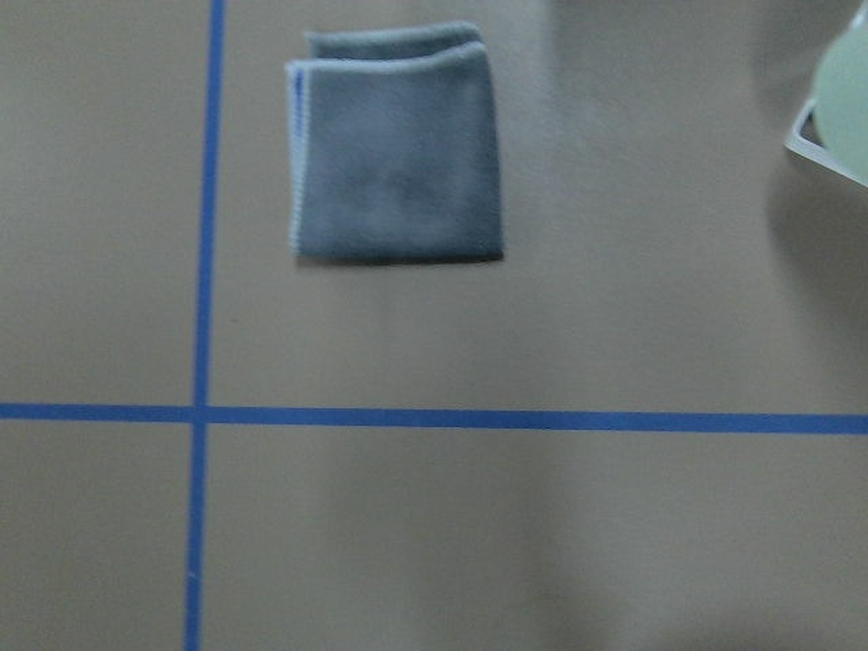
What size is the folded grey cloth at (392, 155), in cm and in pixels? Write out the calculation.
Actual size ≈ 15.3 cm
Opposite edges: (387, 30), (398, 263)
Apparent size = √((398 − 387)² + (263 − 30)²) = 233 px
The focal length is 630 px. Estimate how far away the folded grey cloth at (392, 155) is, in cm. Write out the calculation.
Distance = focal length × actual size / apparent size = 630 × 15.3 / 233 = 41.4 cm
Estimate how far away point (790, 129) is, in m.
0.337
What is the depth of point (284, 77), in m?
0.424
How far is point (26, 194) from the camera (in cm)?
46.8
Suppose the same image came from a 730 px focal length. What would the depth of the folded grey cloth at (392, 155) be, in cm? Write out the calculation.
Distance = focal length × actual size / apparent size = 730 × 15.3 / 233 = 47.9 cm
